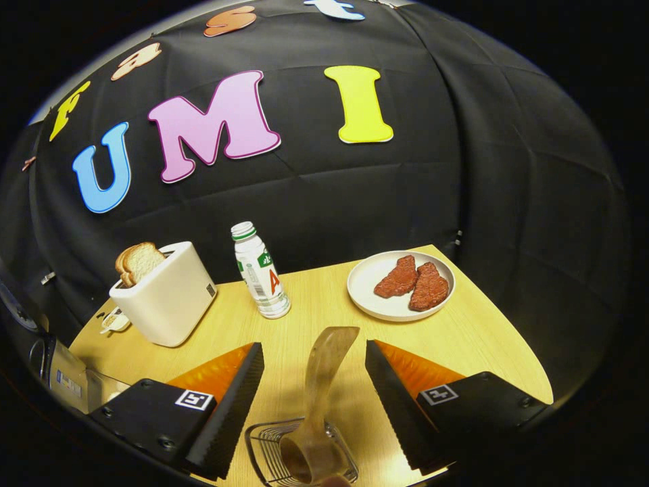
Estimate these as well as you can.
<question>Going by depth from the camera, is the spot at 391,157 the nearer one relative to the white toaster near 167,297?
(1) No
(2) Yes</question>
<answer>1</answer>
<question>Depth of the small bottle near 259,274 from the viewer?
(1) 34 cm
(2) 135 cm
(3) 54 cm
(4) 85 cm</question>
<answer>1</answer>
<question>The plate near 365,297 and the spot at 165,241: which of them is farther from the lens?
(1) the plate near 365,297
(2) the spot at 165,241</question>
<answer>2</answer>
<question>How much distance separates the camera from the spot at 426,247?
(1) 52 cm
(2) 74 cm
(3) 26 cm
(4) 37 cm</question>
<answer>1</answer>
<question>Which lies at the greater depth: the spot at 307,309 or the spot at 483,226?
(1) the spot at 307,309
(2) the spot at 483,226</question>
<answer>2</answer>
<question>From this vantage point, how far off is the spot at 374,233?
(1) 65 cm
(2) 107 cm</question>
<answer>1</answer>
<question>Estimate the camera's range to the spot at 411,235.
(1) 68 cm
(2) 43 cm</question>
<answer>1</answer>
